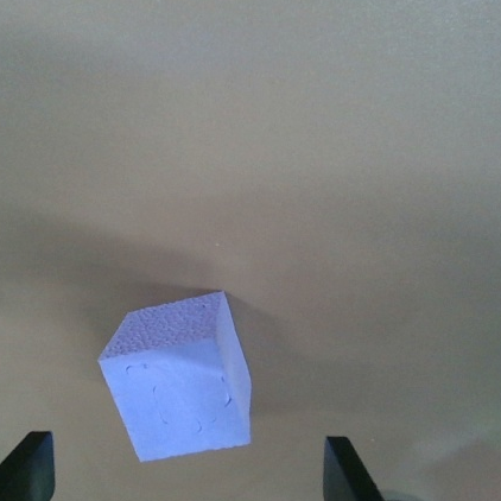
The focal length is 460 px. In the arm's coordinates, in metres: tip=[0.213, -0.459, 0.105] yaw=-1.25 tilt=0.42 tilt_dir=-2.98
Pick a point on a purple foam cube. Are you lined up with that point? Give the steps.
Purple foam cube: pixel (179, 378)
Going straight down, the gripper lands at: (203, 362)
Offset right in the image ≈ -0.011 m
Offset up in the image ≈ -0.009 m
Image right, in the arm's axes = (cos(yaw), sin(yaw)) = (cos(-1.25), sin(-1.25)) = (0.315, -0.949)
Image up, in the arm's axes = (-sin(yaw), cos(yaw)) = (0.949, 0.315)
Move = offset right · image right + offset up · image up = -0.011 · (0.315, -0.949) + (-0.009) · (0.949, 0.315) = (-0.012, 0.008) m
New position = tip + move = (0.213, -0.459) + (-0.012, 0.008) = (0.201, -0.451) m
Length of the move = √((-0.012)² + 0.008²) = 0.014 m
Lined up (within 0.02 m)? 0.014 < 0.02, so yes
